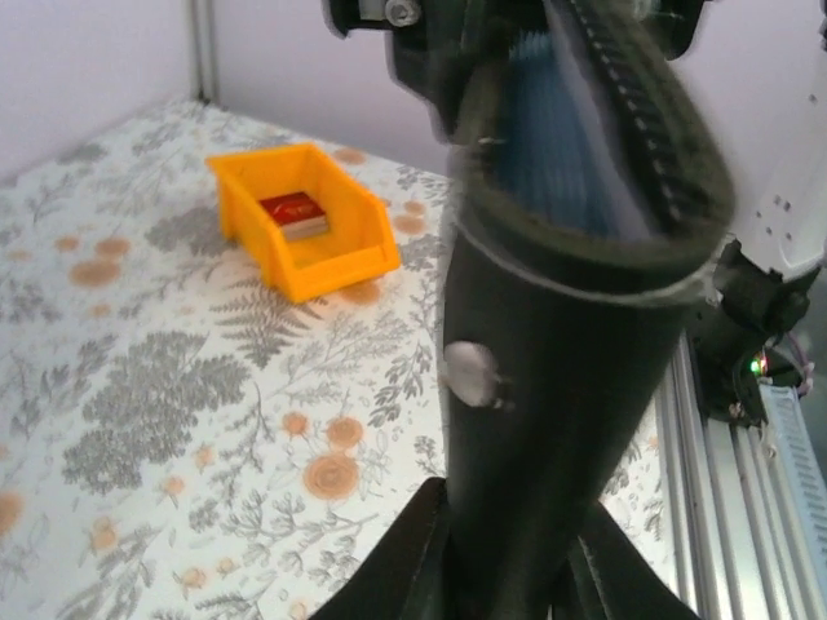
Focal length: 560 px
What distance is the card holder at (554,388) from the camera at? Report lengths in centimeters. Around 4.9 cm.
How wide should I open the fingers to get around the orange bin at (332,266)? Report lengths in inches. About 6.6 in.
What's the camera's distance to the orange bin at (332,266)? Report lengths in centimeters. The orange bin at (332,266) sits about 53.4 cm away.
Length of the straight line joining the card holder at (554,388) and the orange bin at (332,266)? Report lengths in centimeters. About 51.3 cm, straight-line.
